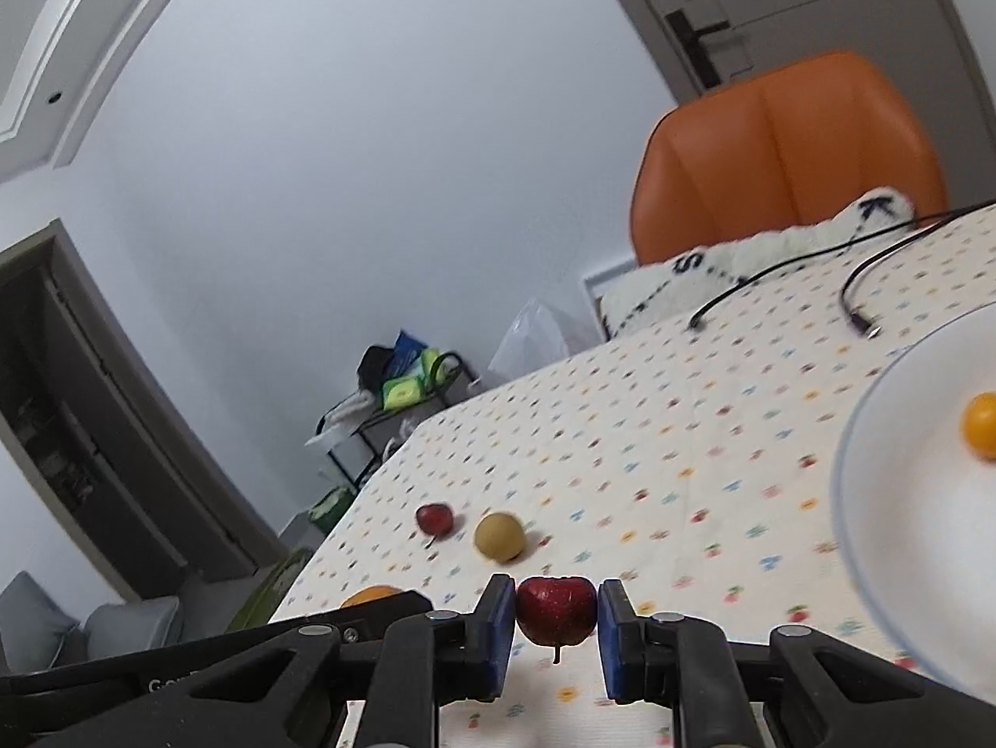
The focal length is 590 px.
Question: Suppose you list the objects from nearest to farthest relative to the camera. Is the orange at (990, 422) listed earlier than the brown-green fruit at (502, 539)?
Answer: yes

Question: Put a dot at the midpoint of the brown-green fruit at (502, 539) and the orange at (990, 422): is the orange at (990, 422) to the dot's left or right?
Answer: right

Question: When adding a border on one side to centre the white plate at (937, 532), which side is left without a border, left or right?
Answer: left

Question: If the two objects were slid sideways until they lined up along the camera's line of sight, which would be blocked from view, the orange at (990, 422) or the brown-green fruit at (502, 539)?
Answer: the brown-green fruit

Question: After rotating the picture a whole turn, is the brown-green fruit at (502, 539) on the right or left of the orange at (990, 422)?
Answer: left

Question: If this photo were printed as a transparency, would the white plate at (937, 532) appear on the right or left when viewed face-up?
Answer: right

